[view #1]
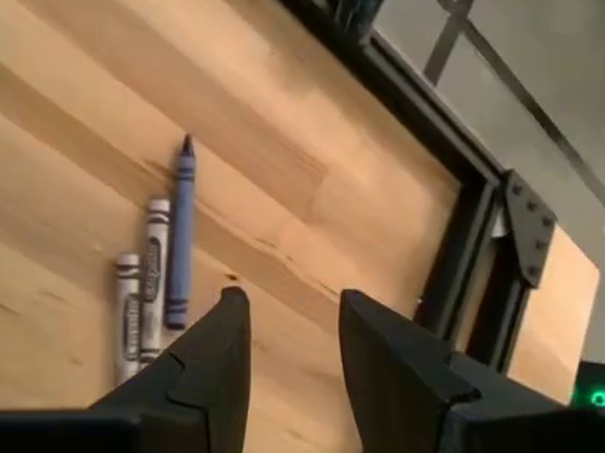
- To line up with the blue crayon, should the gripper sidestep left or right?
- left
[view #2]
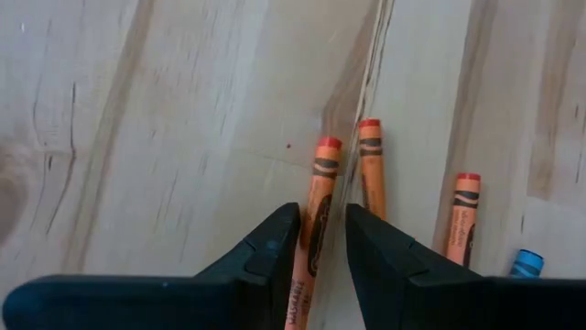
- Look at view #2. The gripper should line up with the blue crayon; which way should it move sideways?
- right
